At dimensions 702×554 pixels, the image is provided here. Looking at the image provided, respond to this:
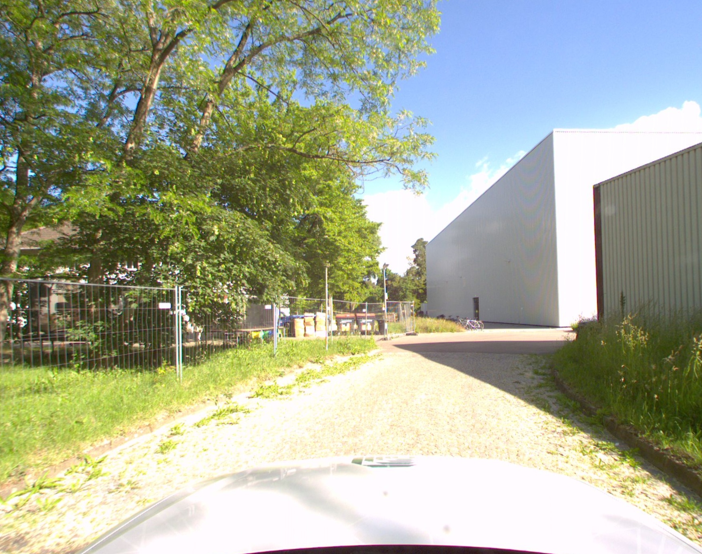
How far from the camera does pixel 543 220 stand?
29956 mm

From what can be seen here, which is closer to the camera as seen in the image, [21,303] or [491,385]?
[491,385]

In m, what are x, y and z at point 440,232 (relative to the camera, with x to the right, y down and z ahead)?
(15.04, -7.17, 64.57)

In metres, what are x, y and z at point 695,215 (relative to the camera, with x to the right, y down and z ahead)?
(8.61, -1.52, 9.29)

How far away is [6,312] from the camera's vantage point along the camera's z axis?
52.1 ft

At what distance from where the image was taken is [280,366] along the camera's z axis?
969 centimetres

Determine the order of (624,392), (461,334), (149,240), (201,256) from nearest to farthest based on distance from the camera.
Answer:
(624,392), (201,256), (149,240), (461,334)

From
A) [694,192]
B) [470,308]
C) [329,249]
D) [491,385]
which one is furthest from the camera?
[470,308]

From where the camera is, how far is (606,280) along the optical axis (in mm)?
12587

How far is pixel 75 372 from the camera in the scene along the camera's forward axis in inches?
368

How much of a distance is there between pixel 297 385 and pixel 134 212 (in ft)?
15.2

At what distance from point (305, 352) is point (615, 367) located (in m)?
7.90

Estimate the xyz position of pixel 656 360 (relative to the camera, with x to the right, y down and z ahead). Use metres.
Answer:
(4.50, 1.21, 5.35)

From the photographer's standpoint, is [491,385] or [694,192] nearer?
[491,385]

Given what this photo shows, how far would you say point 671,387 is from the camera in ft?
15.2

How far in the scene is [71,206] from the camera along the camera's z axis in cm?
788

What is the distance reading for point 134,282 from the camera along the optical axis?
974 centimetres

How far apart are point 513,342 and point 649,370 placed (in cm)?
1259

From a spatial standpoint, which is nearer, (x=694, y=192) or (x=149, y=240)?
(x=149, y=240)

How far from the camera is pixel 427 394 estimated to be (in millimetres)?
6854

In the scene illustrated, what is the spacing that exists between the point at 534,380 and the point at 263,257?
6.45 metres

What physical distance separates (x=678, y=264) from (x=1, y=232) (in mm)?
24100

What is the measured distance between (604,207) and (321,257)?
17.9m
